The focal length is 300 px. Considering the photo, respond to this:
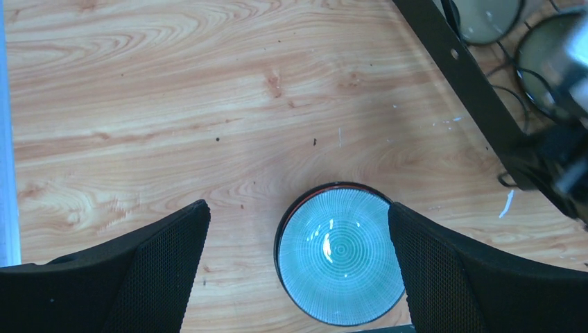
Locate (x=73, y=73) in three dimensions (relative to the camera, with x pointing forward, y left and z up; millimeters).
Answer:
(360, 275, 117)

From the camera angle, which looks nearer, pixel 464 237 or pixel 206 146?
pixel 464 237

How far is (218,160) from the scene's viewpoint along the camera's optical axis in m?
0.343

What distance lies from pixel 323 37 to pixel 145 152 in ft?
0.811

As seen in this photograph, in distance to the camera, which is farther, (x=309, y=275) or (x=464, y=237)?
(x=309, y=275)

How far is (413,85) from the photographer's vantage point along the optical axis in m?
0.339

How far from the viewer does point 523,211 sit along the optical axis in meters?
0.321

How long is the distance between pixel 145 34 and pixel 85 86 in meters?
0.096

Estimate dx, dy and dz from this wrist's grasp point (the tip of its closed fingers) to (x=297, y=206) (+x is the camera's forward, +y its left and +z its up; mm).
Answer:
(102, 1, -12)

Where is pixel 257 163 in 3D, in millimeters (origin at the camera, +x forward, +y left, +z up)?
(340, 47, 7)

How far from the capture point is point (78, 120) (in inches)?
13.97

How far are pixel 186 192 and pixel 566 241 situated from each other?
419 millimetres

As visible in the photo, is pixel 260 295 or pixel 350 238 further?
pixel 260 295

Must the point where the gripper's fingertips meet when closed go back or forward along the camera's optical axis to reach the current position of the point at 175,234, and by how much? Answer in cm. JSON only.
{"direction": "back", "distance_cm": 3.8}

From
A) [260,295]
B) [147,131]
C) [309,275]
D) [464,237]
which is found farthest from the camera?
[147,131]

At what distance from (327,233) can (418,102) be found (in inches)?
7.27

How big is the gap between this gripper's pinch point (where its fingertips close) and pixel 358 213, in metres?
0.128

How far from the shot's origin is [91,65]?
359mm

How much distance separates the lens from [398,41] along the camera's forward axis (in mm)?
344

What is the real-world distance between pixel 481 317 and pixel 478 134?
0.308 metres

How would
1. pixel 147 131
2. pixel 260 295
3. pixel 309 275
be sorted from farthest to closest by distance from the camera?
1. pixel 147 131
2. pixel 260 295
3. pixel 309 275

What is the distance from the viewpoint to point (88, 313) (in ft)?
0.217

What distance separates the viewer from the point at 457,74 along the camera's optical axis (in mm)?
288

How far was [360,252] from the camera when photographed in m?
0.273

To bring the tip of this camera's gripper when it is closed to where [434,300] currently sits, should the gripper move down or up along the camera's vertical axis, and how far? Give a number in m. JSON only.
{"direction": "down", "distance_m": 0.025}

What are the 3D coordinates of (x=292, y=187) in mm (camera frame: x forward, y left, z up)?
(336, 8, -20)

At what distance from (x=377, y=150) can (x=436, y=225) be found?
9.07 inches
